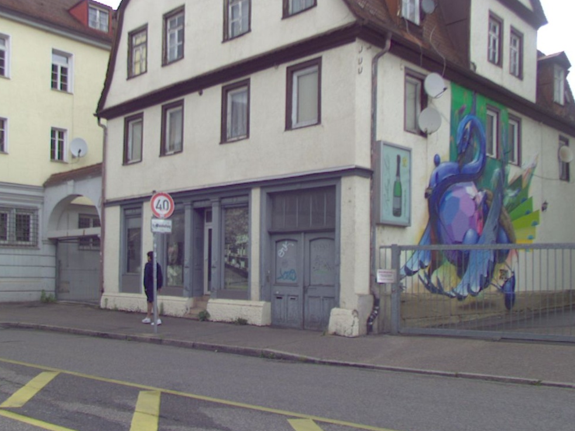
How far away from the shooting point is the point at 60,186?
70.9 ft

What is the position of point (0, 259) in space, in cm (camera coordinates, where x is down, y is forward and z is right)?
(157, 2094, -1090)

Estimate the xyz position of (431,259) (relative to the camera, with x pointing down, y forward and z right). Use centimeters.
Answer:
(110, 1548, 361)

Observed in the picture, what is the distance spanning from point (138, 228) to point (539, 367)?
502 inches

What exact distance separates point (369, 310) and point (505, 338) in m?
2.76

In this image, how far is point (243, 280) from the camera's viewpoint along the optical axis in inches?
609

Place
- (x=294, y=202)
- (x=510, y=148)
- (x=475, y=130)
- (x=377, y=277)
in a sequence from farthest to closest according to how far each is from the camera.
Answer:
(x=510, y=148)
(x=475, y=130)
(x=294, y=202)
(x=377, y=277)

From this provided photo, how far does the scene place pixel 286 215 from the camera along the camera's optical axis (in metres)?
15.5

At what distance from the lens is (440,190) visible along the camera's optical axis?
52.6 ft

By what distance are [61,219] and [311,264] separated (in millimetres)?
13268

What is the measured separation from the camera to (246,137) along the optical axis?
50.7 feet

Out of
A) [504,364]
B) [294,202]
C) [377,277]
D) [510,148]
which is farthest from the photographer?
[510,148]

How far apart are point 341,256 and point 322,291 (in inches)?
43.5

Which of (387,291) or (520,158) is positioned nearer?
(387,291)

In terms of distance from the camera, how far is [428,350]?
11.0m

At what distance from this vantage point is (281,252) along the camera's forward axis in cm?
1480

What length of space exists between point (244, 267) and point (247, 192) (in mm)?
1939

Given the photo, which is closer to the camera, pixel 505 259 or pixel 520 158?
pixel 505 259

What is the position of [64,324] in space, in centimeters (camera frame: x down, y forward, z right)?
(266, 1401, -563)

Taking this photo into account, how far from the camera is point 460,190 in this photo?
662 inches

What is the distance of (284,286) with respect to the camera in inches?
575

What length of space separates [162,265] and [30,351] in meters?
5.75

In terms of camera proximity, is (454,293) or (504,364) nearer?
(504,364)
